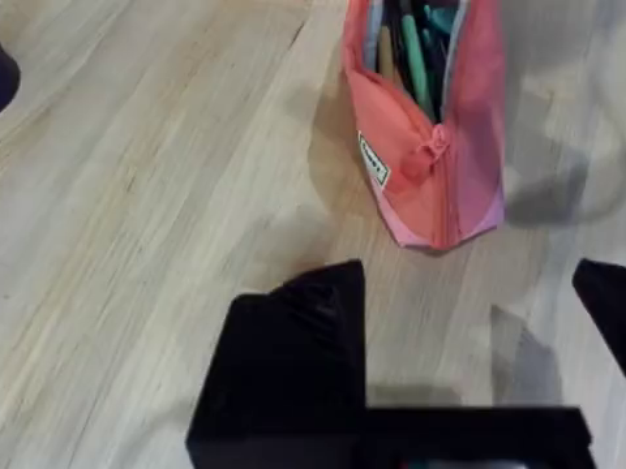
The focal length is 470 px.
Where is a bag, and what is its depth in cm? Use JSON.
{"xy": [434, 162], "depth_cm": 25.4}
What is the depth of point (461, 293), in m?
0.317
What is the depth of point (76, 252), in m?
0.310
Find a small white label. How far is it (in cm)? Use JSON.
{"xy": [380, 170], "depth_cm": 30.2}
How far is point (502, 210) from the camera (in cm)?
32.8
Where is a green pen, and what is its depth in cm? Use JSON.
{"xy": [408, 21], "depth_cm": 34.7}
